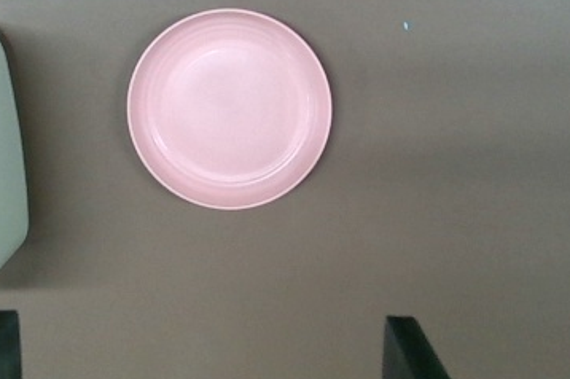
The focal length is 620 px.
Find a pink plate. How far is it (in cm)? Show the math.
Pixel: (231, 107)
Opposite edges: (128, 109), (331, 109)
Size in pixels = 331 - 128 = 203 px
Physical size: about 20.0 cm
Distance from the camera = focal length * physical size / size in pixels = 620 * 20.0 / 203 = 61.1 cm
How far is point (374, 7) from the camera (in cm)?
60.1
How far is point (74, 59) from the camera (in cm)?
61.6
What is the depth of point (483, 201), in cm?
63.7
